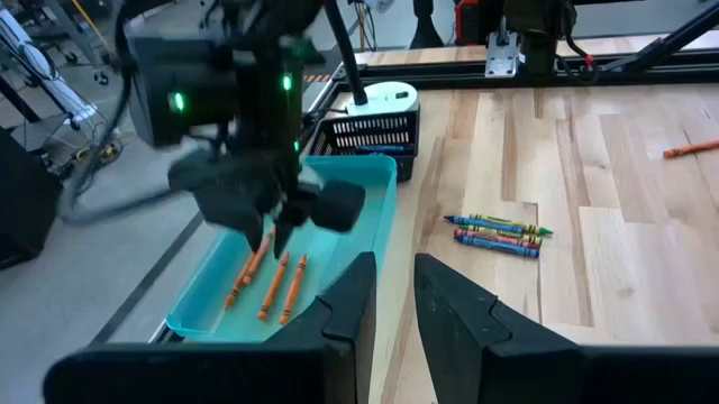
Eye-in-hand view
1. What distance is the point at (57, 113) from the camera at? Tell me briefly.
Maybe 2.938 m.
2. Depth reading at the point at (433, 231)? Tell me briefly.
Roughly 0.438 m.
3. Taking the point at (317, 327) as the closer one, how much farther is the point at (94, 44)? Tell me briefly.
by 3.407 m
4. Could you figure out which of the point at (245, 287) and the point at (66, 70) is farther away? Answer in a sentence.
The point at (66, 70) is the farther one.
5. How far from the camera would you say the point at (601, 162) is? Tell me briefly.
0.467 m from the camera.
